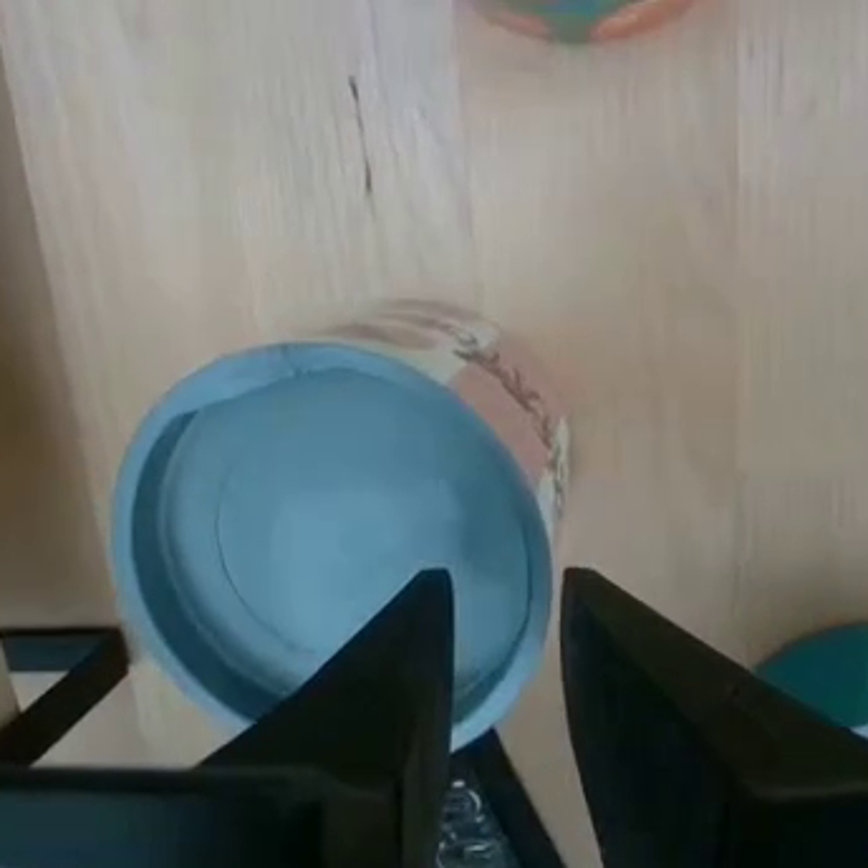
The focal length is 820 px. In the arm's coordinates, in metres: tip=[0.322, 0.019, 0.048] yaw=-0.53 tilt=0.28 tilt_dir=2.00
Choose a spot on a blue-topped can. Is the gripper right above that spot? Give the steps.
Blue-topped can: at (326, 521)
Where the gripper would land: (505, 591)
Error right in the picture ≈ -0.026 m
Error up in the picture ≈ 0.009 m
Picture right, in the arm's axes = (cos(yaw), sin(yaw)) = (cos(-0.53), sin(-0.53)) = (0.863, -0.506)
Picture up, in the arm's axes = (-sin(yaw), cos(yaw)) = (0.506, 0.863)
Move = error right · picture right + error up · picture up = -0.026 · (0.863, -0.506) + 0.009 · (0.506, 0.863) = (-0.018, 0.021) m
Target = tip + move = (0.322, 0.019) + (-0.018, 0.021) = (0.304, 0.040) m
Distance to move = √((-0.018)² + 0.021²) = 0.028 m
Lined up (within 0.02 m)? 0.028 ≥ 0.02, so no
